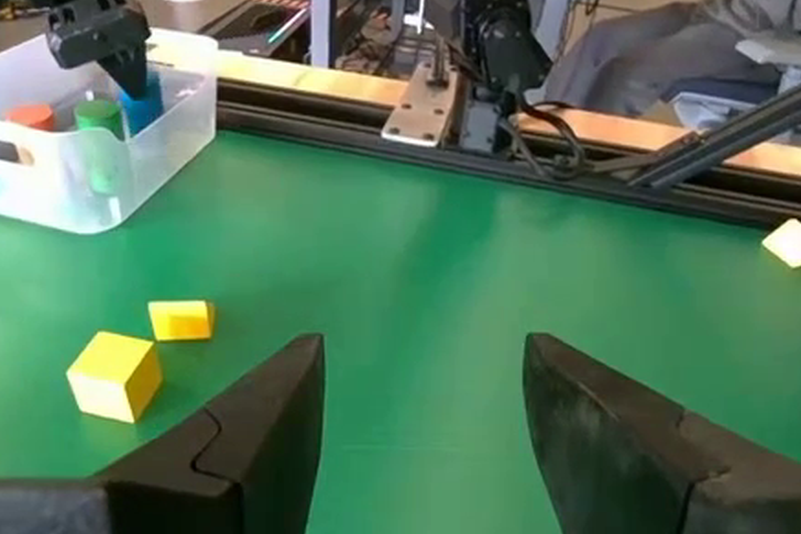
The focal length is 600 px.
Aiming the tool tip at the yellow cube seen at (x=112, y=375) without moving forward requires 133 mm to the left and 88 mm down.
The approach-axis offset between the TCP and the yellow cube seen at (x=112, y=375) is 142 mm.
The camera depth at the small yellow block seen at (x=794, y=243) is 431 mm.
